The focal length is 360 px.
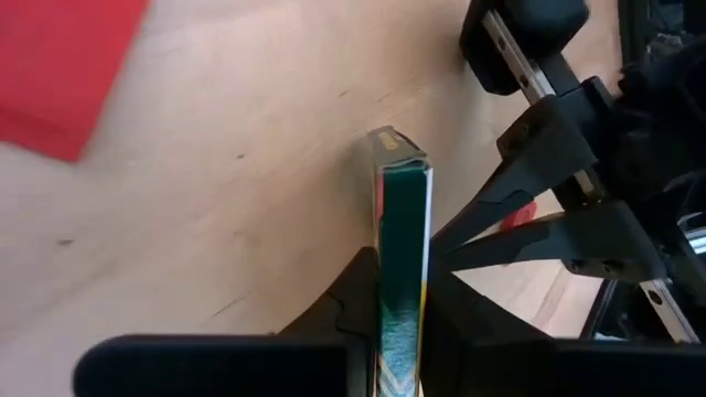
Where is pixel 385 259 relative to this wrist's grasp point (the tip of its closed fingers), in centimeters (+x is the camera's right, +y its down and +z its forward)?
(-0.5, -0.8, -4.3)

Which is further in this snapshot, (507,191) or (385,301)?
(507,191)

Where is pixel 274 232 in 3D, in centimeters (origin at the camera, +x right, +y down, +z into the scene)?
(-2.7, 1.0, 11.5)

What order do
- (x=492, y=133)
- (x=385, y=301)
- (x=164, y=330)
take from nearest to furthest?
1. (x=385, y=301)
2. (x=164, y=330)
3. (x=492, y=133)

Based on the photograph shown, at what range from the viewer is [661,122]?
0.127m

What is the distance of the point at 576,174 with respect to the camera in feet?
0.471

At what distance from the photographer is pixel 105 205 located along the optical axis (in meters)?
0.085

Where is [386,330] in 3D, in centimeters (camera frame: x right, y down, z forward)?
(0.6, 2.6, 7.1)

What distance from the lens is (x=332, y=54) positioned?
0.129 m

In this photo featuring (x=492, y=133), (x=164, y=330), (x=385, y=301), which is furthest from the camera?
(x=492, y=133)

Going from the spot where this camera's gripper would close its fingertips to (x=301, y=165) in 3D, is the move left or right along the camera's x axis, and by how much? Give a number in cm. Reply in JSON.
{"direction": "left", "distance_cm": 2.9}

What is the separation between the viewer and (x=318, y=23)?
0.124m

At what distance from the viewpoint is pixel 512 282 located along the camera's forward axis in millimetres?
234

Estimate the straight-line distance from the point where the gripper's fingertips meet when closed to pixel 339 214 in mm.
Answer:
32

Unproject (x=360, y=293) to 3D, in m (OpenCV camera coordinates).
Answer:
(0.001, 0.019, 0.074)

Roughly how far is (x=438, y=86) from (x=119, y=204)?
0.465 ft

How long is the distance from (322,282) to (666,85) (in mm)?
144

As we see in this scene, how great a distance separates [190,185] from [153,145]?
0.014 meters

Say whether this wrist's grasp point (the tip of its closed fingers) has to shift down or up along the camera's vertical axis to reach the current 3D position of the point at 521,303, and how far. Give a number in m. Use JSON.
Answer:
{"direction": "down", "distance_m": 0.051}

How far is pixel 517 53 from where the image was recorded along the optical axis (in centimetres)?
15.4

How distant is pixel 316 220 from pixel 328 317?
0.065 metres

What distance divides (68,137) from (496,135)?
0.663 feet

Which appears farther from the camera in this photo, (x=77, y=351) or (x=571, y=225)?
(x=571, y=225)

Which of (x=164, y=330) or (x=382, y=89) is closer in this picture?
(x=164, y=330)

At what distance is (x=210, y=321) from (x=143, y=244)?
2.9 centimetres

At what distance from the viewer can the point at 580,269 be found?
14.5cm

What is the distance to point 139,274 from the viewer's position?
0.090 meters
